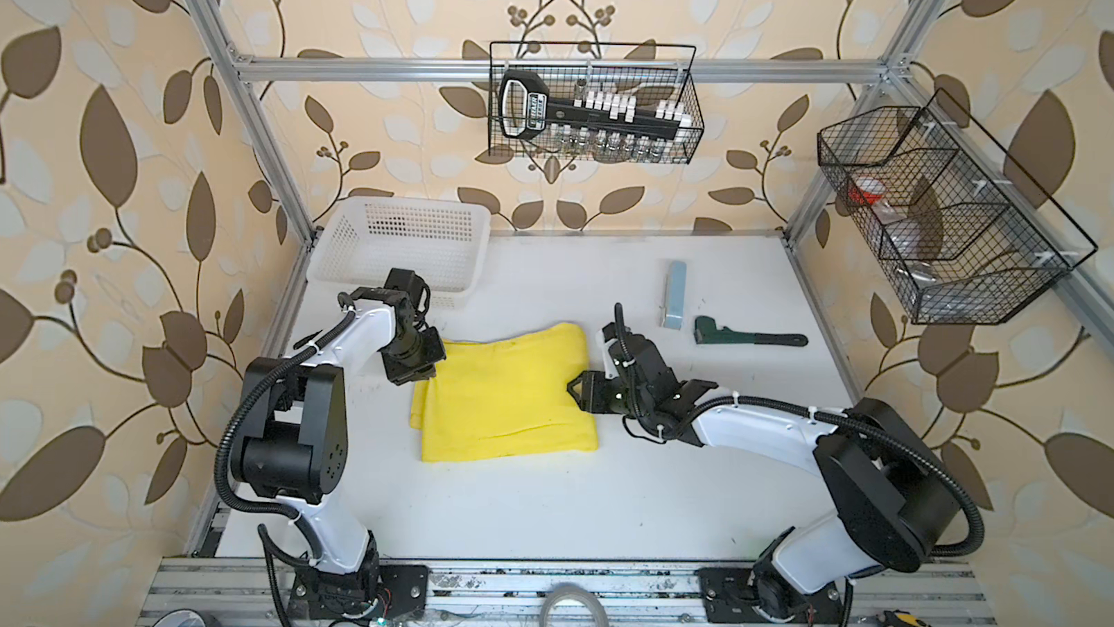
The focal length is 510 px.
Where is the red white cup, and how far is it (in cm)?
(869, 190), 82.2 cm
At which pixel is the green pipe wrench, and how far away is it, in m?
(707, 331), 1.045 m
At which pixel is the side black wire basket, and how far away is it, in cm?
(931, 200), 81.3 cm
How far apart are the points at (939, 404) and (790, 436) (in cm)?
53.1
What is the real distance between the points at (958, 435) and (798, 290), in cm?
40.2
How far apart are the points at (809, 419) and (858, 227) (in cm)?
45.7
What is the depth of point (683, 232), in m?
1.27
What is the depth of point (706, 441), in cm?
63.3
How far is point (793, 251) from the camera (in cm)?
127.0
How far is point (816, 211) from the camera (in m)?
1.19
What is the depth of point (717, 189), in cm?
116.6
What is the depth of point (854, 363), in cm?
106.0
